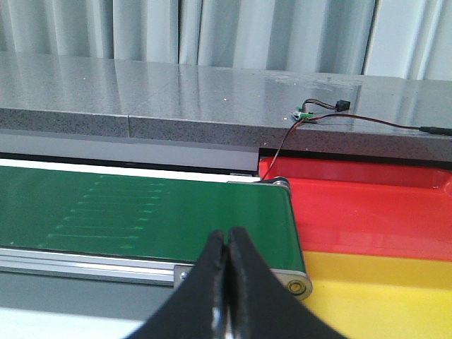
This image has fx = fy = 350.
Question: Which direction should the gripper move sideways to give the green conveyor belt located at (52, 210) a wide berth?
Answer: right

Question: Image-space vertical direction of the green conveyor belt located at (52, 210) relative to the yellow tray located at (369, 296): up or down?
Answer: up

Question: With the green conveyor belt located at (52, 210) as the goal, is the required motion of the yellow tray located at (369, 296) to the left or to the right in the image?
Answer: left

